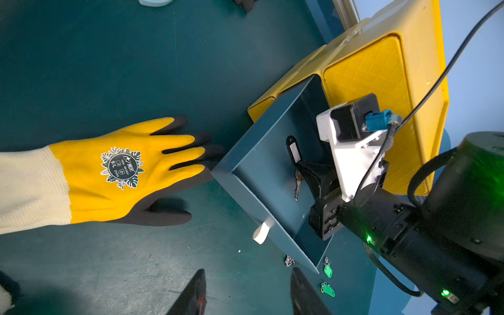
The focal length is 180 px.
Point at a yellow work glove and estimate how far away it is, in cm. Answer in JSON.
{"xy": [123, 169], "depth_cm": 19.2}
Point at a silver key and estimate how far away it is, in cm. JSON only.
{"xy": [298, 185], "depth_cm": 27.4}
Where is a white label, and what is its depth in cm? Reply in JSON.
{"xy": [294, 150], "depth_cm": 26.2}
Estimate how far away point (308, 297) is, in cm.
6.9
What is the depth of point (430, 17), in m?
0.211
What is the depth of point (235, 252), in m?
0.308
